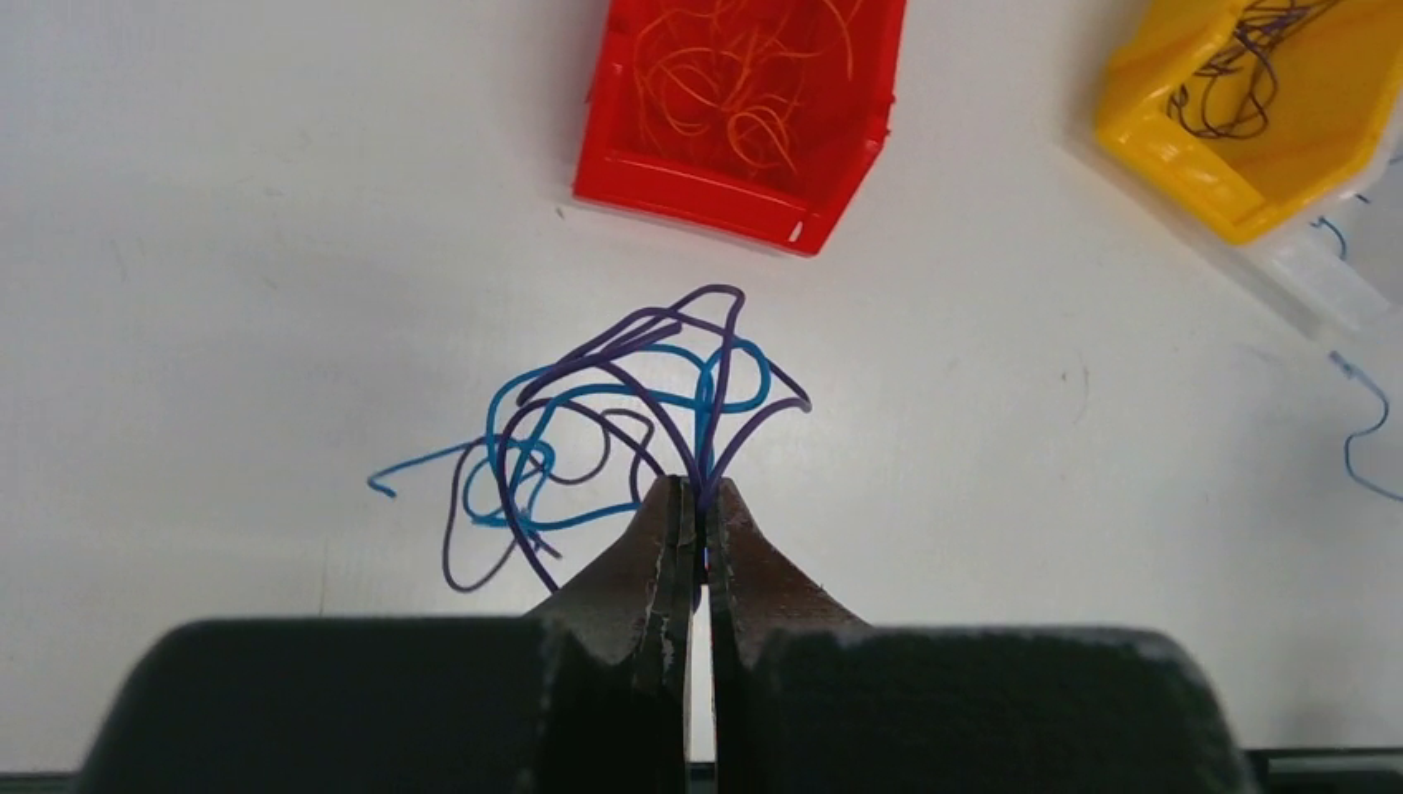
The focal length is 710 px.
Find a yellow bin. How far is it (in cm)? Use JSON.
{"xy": [1254, 181], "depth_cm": 41.6}
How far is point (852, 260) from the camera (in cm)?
38.8
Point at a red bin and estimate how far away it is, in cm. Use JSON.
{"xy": [743, 98], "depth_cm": 34.4}
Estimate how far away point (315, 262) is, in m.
0.324
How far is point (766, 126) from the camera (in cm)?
33.9
